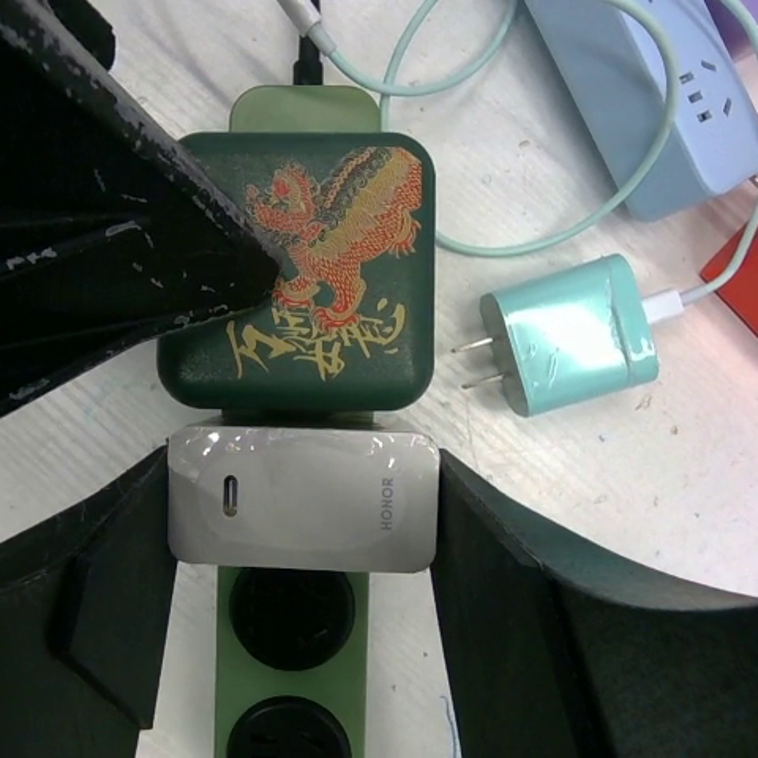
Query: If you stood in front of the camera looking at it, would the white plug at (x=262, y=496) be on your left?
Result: no
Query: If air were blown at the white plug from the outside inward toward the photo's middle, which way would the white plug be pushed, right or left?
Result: right
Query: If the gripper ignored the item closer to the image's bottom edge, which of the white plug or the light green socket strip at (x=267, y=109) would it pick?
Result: the light green socket strip
